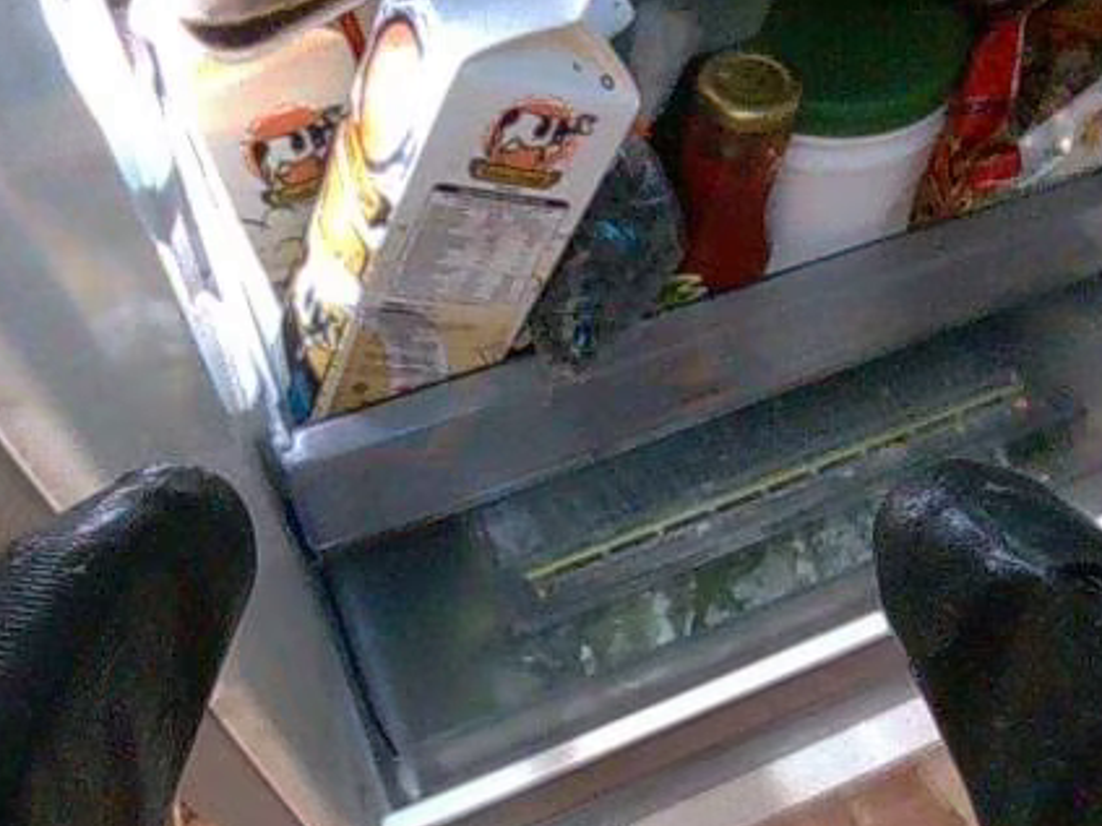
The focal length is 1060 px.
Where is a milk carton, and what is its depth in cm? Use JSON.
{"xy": [493, 97], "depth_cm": 31.0}
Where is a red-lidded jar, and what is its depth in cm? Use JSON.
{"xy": [735, 136], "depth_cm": 37.6}
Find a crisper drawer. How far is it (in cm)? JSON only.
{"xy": [642, 624], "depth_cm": 48.0}
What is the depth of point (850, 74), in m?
0.399
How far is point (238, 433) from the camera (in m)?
0.361
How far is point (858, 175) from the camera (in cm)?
41.8
